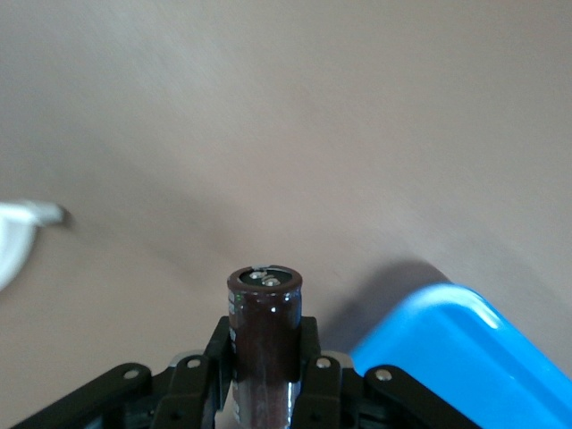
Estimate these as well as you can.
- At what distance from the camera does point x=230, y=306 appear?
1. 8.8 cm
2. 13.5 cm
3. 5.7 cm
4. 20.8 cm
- 2.
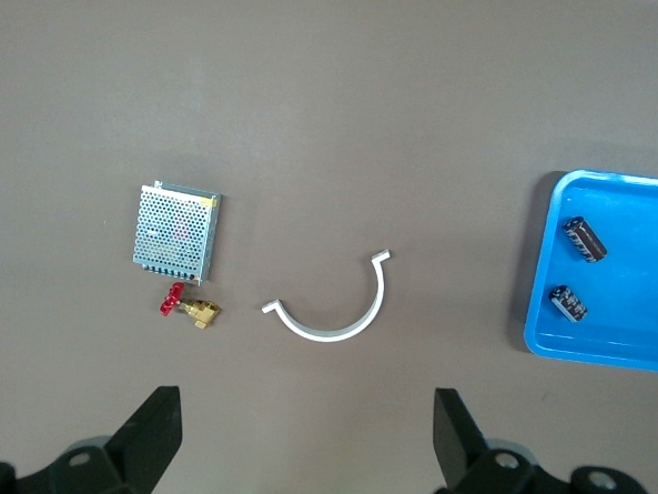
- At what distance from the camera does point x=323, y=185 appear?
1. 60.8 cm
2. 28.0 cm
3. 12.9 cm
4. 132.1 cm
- 1.
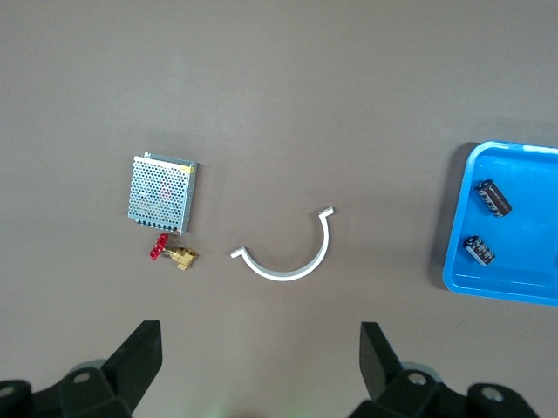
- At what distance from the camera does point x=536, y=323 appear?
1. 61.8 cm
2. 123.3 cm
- 1.
